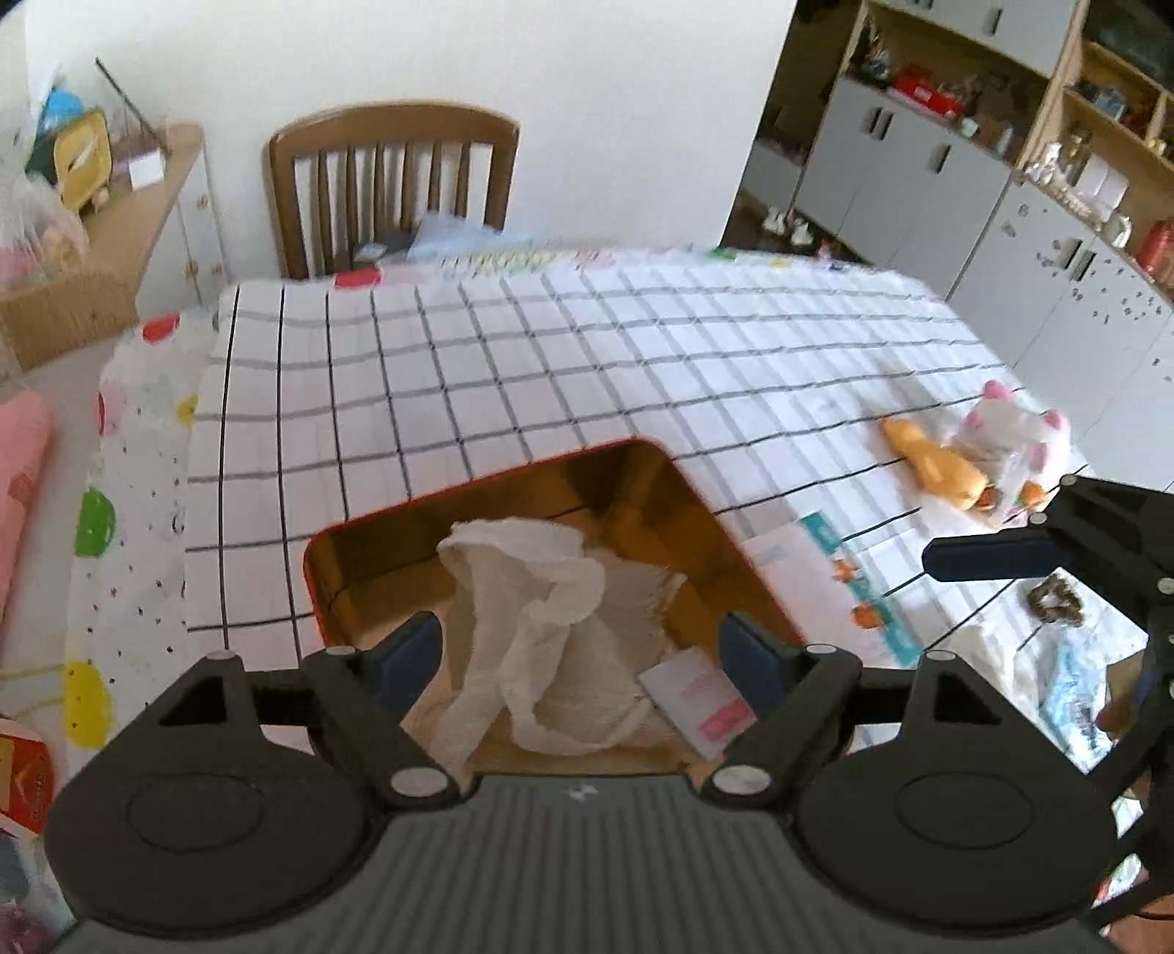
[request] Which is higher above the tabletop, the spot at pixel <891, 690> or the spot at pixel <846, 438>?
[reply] the spot at pixel <891, 690>
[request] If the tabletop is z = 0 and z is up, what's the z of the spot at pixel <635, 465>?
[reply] ~4.6 cm
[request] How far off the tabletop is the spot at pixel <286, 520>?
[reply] ~0.0 cm
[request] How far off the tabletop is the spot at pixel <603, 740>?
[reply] ~3.5 cm
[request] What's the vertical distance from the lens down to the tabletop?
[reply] ~25.9 cm
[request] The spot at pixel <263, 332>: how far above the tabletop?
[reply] ~1.9 cm
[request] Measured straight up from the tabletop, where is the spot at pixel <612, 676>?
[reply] ~3.5 cm
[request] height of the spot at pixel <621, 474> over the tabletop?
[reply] ~3.7 cm
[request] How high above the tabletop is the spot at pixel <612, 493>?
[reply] ~2.2 cm
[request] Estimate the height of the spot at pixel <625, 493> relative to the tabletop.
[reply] ~2.3 cm
